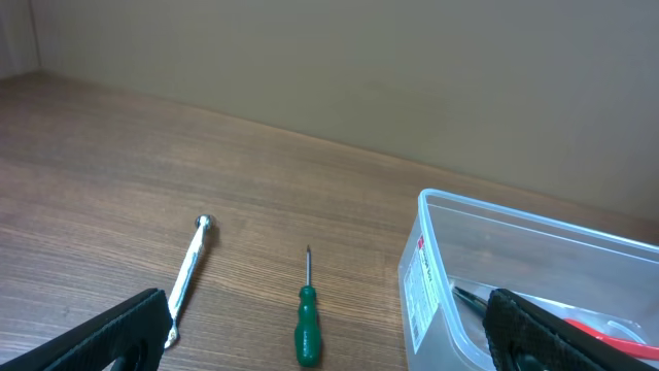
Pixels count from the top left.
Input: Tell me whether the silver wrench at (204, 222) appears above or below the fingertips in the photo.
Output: Above
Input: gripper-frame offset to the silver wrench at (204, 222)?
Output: Left 0.132 m, down 0.114 m, forward 0.224 m
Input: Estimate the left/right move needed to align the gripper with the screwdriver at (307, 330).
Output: Left 0.018 m
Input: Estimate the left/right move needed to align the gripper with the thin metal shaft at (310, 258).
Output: Left 0.021 m
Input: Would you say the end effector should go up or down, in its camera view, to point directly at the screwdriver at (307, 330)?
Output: Down
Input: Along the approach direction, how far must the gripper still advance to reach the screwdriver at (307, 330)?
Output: 0.116 m
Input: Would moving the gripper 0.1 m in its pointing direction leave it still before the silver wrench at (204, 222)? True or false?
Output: True
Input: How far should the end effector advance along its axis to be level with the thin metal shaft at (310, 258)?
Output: 0.213 m
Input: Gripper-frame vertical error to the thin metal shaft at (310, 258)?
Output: Down 0.151 m
